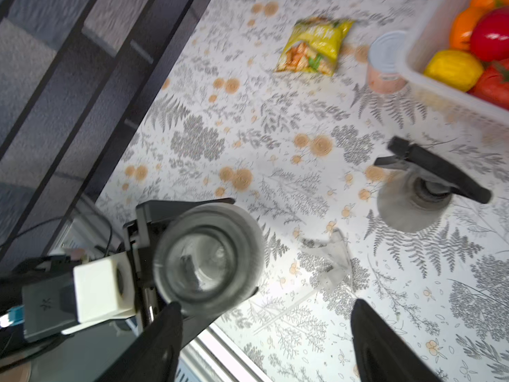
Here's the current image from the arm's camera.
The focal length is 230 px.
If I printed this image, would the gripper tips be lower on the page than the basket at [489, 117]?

yes

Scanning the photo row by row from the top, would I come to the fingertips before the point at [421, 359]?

yes

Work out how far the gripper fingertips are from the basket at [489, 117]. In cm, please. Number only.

35

